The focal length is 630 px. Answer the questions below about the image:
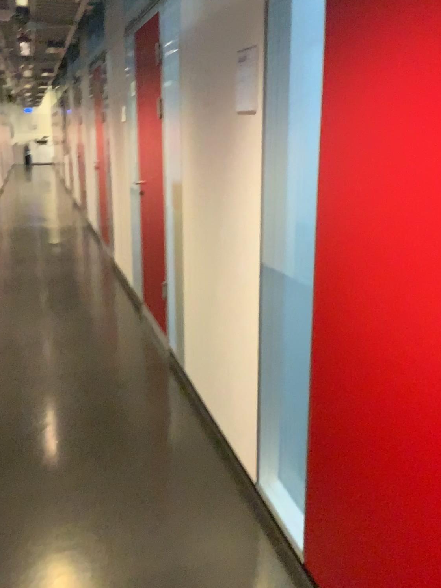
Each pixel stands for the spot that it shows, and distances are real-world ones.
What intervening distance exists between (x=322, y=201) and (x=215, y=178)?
1.00 metres

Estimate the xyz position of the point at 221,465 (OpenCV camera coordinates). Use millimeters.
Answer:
(5, 757, 2798)

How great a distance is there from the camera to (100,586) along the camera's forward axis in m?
2.05

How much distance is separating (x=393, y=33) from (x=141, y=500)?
1.96 metres

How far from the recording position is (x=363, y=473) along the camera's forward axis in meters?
1.57

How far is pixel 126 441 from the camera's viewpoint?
3012mm

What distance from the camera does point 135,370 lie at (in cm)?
391

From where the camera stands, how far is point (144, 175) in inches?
163

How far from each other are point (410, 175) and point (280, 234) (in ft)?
3.12

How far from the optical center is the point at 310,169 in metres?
1.94

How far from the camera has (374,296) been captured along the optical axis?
1.46m

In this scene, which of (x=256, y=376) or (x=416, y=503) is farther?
(x=256, y=376)

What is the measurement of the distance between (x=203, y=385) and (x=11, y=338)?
200cm

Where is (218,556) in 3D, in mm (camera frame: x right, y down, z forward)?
(-6, 907, 2190)

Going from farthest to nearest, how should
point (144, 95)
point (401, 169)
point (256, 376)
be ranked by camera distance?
1. point (144, 95)
2. point (256, 376)
3. point (401, 169)

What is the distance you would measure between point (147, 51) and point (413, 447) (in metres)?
3.18

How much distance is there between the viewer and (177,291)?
352 centimetres

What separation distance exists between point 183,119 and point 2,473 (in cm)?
184

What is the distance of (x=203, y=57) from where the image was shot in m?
2.69

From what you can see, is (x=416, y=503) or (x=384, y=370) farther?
(x=384, y=370)

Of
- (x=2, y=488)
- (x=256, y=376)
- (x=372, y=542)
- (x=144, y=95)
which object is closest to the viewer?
(x=372, y=542)

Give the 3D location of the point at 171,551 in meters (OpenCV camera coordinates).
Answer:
(-0.17, 0.90, 2.22)
